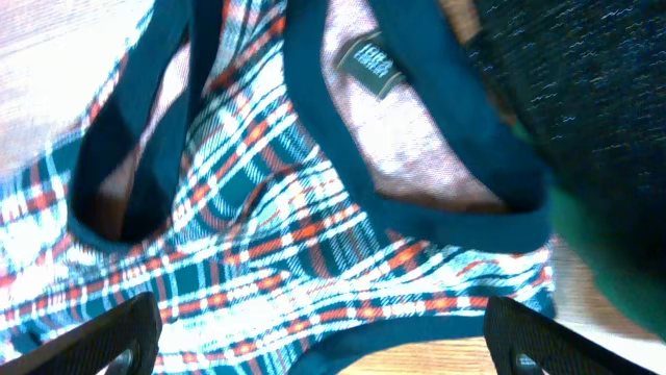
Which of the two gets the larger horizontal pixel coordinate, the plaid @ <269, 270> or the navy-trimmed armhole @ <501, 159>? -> the navy-trimmed armhole
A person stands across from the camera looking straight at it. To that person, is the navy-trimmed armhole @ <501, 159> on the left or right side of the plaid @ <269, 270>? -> left
